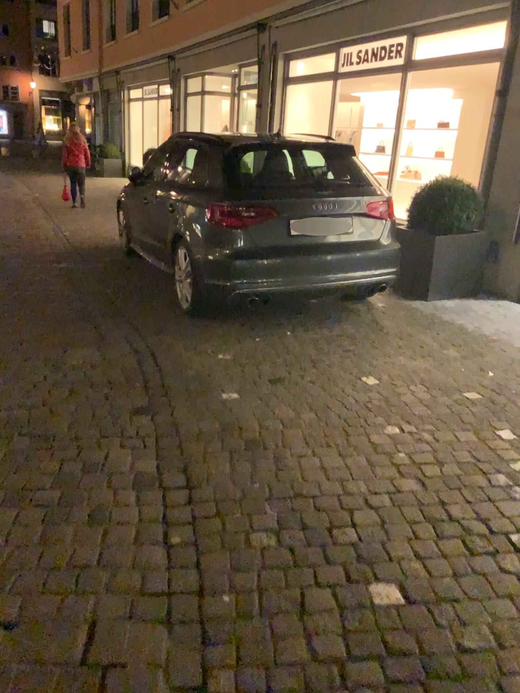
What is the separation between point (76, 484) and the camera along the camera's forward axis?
2.31 meters

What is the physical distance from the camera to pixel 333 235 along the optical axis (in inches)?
165

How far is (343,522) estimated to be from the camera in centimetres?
215

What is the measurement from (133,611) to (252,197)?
3.02m

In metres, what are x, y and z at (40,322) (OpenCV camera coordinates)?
(-1.61, -0.12, 4.25)

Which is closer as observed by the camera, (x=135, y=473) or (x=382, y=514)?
(x=382, y=514)

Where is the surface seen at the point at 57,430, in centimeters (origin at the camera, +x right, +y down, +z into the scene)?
(-96, 43, 272)

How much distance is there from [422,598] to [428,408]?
4.63 feet

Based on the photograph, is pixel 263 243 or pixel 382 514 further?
pixel 263 243

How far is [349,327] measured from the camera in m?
4.34

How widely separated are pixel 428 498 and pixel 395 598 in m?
0.59

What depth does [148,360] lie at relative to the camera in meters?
3.66

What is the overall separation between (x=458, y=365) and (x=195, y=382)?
1.68 metres

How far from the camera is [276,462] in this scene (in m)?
2.55

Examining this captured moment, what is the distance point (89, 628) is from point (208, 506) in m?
0.68

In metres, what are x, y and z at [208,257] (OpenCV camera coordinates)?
(-0.36, -0.58, 4.11)

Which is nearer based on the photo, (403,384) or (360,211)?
(403,384)

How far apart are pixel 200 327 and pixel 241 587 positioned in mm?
2651

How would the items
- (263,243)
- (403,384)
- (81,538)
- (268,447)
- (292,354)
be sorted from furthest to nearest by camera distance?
(263,243), (292,354), (403,384), (268,447), (81,538)

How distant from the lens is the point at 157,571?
1881 millimetres

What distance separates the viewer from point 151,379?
3.38 meters

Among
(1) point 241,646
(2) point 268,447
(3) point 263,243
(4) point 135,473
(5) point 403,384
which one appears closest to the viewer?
(1) point 241,646

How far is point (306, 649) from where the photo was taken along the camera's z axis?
1.61 metres
